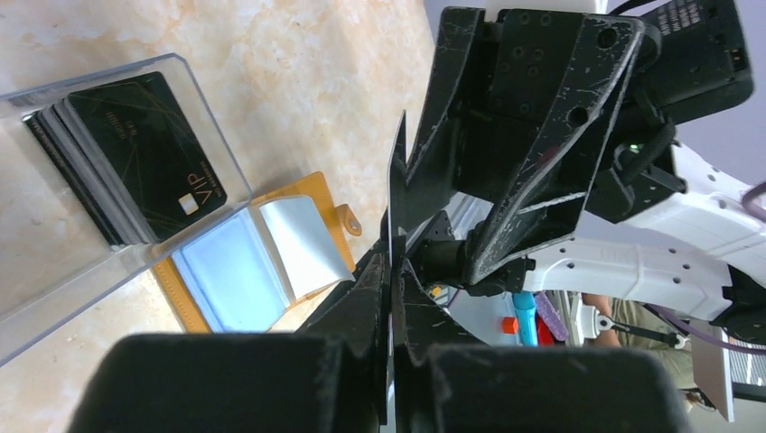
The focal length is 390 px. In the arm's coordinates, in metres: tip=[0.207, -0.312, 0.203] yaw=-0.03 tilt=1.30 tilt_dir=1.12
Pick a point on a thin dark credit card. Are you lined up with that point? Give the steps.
Thin dark credit card: pixel (128, 112)
Where the gripper would land, going straight down: (149, 277)
Offset right in the picture ~ -0.043 m
Offset up in the picture ~ 0.087 m
Picture right, in the arm's axes = (cos(yaw), sin(yaw)) = (cos(-0.03), sin(-0.03)) = (1.000, -0.030)
Picture up, in the arm's axes = (-sin(yaw), cos(yaw)) = (0.030, 1.000)
Move = offset right * picture right + offset up * picture up = -0.043 * (1.000, -0.030) + 0.087 * (0.030, 1.000) = (-0.040, 0.088) m
Goal = tip + move = (0.207, -0.312) + (-0.040, 0.088) = (0.167, -0.224) m
Distance to move = sqrt((-0.040)**2 + 0.088**2) = 0.097 m
Lined up (within 0.02 m)? 0.097 >= 0.02, so no
